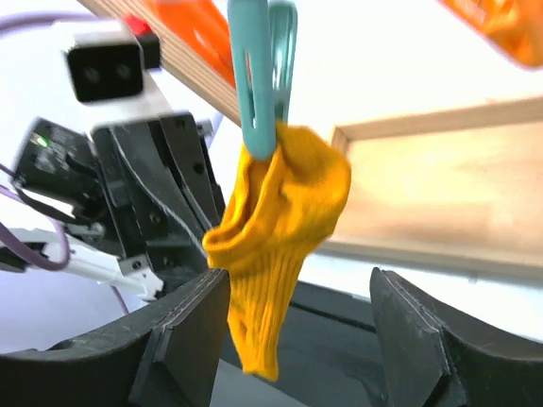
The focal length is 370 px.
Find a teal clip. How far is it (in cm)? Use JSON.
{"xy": [248, 14], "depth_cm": 12.9}
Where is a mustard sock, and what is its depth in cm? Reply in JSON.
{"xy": [288, 198], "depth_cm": 17.3}
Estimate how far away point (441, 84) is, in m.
0.628
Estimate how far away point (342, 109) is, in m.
0.763
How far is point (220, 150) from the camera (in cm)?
101.0
